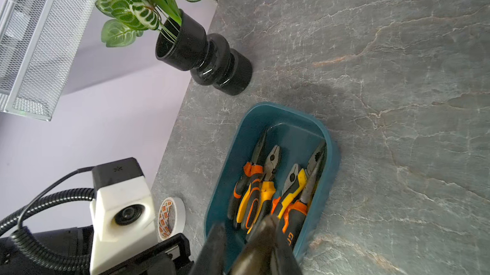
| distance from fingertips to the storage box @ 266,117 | 27 cm |
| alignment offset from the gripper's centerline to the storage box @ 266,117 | 4 cm right; 7 cm down |
